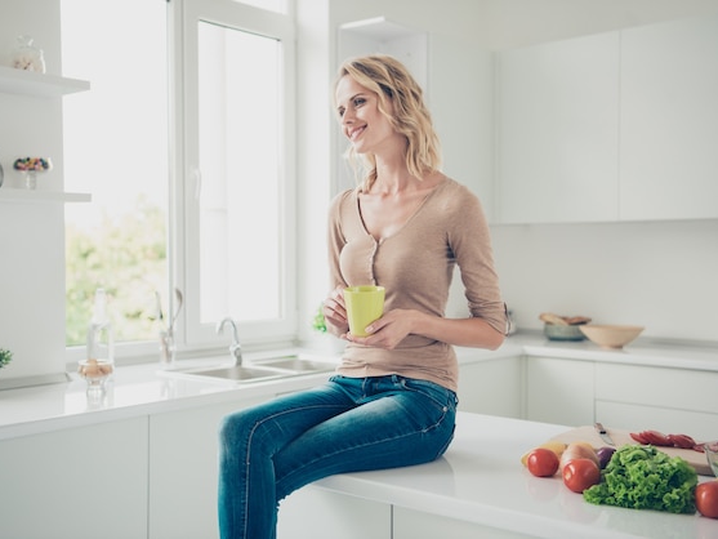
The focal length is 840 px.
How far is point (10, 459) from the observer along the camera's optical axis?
2094 millimetres

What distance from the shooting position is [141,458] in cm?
241

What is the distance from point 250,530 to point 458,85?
113 inches

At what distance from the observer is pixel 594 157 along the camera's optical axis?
12.6 feet

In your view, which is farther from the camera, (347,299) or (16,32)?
(16,32)

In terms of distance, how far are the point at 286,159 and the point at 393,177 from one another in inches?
73.7

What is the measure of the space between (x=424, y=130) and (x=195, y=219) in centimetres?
165

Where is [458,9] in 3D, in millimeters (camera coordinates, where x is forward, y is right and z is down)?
(4420, 523, -1367)

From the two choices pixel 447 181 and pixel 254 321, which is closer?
pixel 447 181

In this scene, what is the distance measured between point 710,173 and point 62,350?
2645 millimetres

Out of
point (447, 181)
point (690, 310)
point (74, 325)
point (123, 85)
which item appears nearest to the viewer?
point (447, 181)

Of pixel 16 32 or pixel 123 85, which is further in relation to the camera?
pixel 123 85

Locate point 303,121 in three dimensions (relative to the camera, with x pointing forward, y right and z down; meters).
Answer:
(3.85, -0.25, -0.68)

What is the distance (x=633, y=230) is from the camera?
405 cm

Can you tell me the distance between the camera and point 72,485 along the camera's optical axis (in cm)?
223

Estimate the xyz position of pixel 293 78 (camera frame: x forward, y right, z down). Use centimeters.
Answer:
(384, -30, -88)

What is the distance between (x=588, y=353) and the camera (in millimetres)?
3607

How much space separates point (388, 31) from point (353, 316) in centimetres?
246

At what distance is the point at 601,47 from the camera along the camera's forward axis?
381 centimetres

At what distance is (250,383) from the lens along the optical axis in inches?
111

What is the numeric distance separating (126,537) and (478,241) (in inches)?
52.6

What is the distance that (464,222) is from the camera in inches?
72.7

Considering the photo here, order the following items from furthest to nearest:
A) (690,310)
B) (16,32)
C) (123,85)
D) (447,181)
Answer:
(690,310)
(123,85)
(16,32)
(447,181)
